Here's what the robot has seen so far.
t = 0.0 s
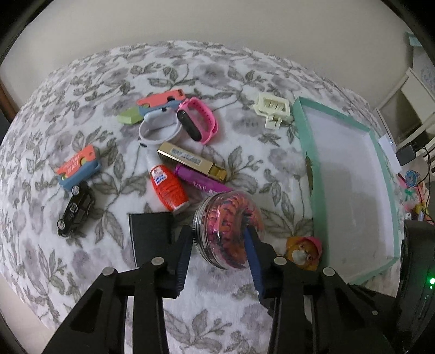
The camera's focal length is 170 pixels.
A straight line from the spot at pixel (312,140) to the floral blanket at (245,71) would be 206 mm long.
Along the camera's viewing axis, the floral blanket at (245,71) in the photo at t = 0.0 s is 278 mm out.
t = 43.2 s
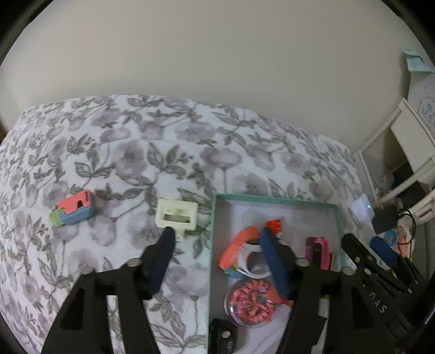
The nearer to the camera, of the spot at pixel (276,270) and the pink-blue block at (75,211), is the spot at pixel (276,270).
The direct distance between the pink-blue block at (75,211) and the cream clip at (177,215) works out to 161 mm.
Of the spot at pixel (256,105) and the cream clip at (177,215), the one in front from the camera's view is the cream clip at (177,215).
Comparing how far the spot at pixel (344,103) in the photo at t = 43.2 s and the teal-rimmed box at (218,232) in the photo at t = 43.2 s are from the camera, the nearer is the teal-rimmed box at (218,232) in the photo at t = 43.2 s.
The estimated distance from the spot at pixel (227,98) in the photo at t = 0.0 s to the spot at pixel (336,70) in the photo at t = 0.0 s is 437 mm.
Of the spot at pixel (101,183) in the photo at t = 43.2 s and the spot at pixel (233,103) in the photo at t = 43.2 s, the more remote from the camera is the spot at pixel (233,103) in the photo at t = 43.2 s.
